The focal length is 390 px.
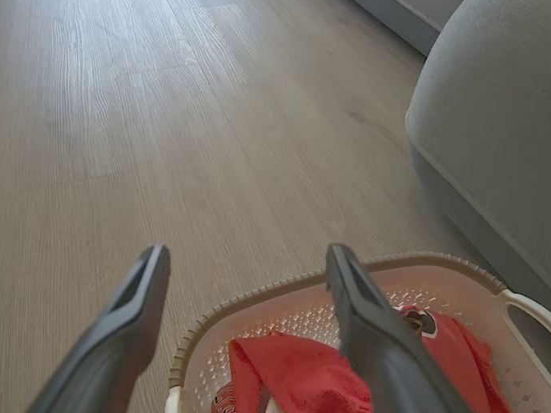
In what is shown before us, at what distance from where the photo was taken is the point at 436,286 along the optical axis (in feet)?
1.251

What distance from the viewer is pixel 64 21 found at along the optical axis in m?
1.035

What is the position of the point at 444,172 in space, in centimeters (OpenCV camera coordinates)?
(21.4, -4.3, 50.7)

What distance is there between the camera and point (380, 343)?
3.25 inches

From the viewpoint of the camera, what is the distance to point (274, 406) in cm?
30.9

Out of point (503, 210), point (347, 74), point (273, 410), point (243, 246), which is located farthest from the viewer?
point (347, 74)

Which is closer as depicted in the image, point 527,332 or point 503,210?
point 527,332

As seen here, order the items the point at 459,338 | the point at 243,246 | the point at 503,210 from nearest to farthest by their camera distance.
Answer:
the point at 459,338 → the point at 503,210 → the point at 243,246

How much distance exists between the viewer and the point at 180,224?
577 millimetres

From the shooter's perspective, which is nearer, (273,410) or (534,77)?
(273,410)

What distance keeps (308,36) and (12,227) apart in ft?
2.633

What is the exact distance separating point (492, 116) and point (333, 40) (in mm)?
670

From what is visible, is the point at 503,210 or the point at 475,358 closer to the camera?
the point at 475,358

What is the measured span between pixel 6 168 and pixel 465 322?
71.1 centimetres

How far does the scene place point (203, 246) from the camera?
55.4 cm

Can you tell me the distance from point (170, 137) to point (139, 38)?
42.6 centimetres

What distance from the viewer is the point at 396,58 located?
37.65 inches

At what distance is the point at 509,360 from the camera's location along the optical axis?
347 mm

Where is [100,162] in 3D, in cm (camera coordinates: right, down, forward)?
(-30.1, -7.7, 66.2)

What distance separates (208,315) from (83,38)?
0.936 metres

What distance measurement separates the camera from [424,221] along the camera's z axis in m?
0.603

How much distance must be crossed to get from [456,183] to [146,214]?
43.0cm

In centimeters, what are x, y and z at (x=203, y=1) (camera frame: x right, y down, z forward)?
(-21.3, -60.6, 114.7)
